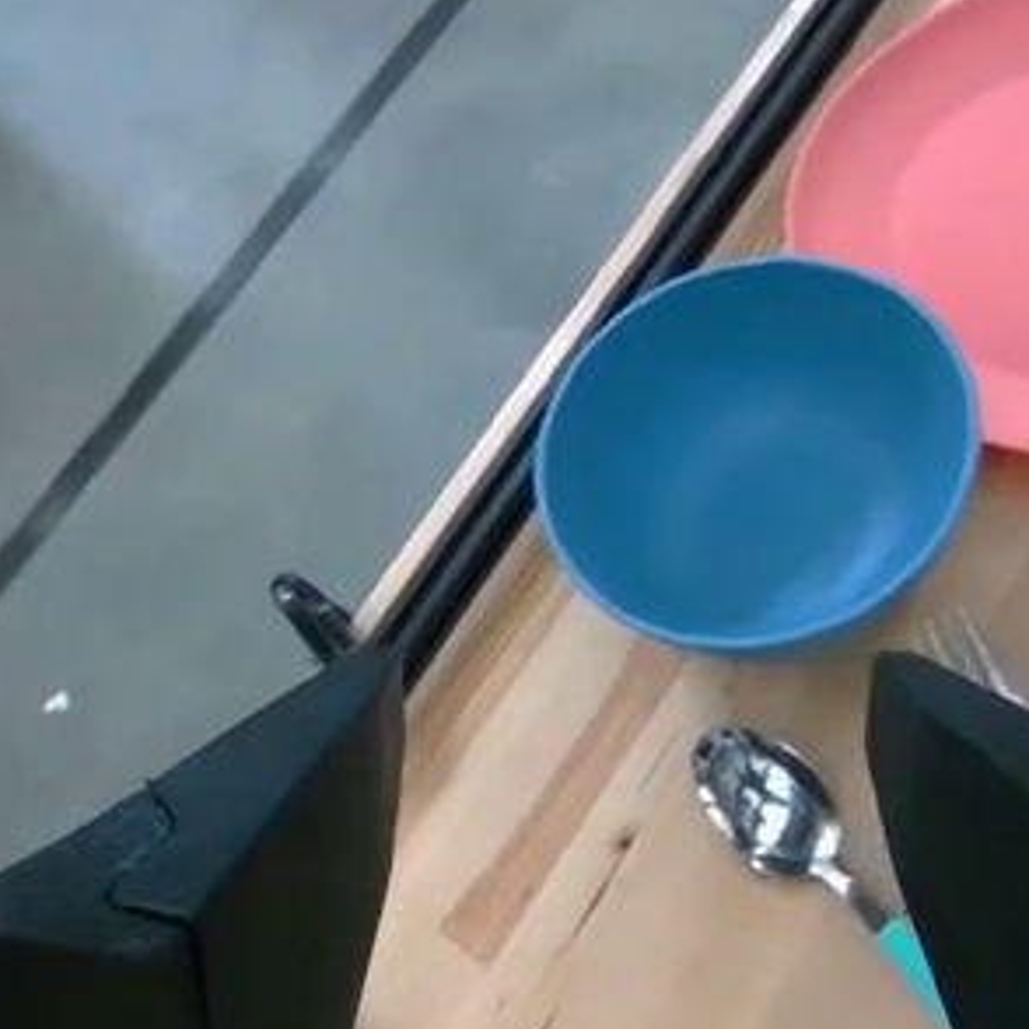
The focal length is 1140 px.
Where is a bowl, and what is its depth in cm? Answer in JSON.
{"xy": [757, 449], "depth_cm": 44.0}
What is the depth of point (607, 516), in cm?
42.2
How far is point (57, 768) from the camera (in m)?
1.600
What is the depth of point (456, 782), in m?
0.440
